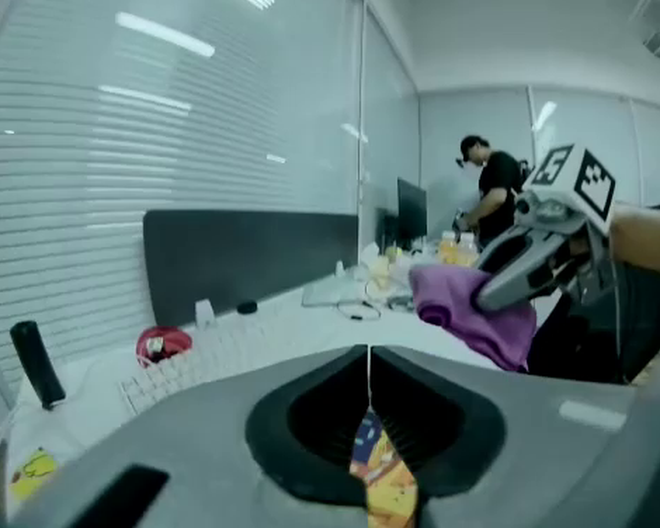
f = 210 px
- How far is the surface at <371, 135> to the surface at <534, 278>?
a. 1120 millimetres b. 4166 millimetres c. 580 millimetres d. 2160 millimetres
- a. 1120 millimetres
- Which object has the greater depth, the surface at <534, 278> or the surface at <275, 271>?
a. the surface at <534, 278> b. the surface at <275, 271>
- b. the surface at <275, 271>
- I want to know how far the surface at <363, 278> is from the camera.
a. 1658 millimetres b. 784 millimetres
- b. 784 millimetres
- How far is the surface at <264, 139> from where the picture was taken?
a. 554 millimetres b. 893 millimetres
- a. 554 millimetres
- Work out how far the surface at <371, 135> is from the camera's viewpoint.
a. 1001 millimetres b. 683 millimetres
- a. 1001 millimetres
